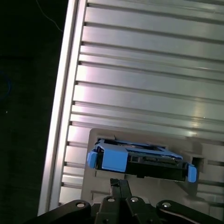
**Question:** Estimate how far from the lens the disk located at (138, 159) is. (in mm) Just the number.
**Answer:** 204

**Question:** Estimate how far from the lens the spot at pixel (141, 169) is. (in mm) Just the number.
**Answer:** 203

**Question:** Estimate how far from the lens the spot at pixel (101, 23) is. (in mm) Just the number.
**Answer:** 369

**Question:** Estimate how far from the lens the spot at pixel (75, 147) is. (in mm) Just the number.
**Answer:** 356

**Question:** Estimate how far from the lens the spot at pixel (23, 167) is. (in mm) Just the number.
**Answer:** 1153

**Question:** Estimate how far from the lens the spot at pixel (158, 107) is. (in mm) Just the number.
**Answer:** 363

